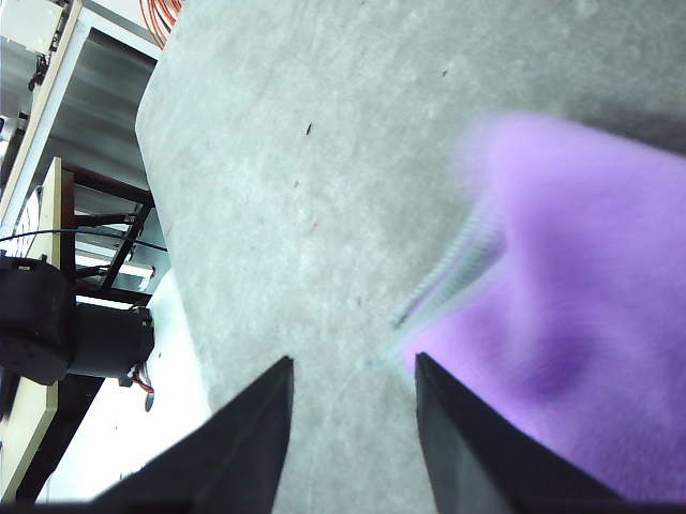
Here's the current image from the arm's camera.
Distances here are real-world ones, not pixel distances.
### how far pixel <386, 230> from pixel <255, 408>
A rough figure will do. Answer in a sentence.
My estimate is 0.15 m.

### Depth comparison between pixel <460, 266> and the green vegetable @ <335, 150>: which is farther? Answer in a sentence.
I don't see a green vegetable.

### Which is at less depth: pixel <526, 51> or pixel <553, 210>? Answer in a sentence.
It looks like pixel <553, 210> is nearer.

